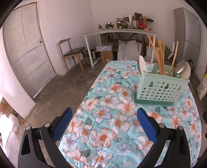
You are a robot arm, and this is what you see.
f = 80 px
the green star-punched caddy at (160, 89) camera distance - 0.202 m
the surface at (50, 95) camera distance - 1.082 m
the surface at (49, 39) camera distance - 1.030 m
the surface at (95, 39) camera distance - 2.179 m
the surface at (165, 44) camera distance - 1.411 m
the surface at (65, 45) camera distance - 1.353 m
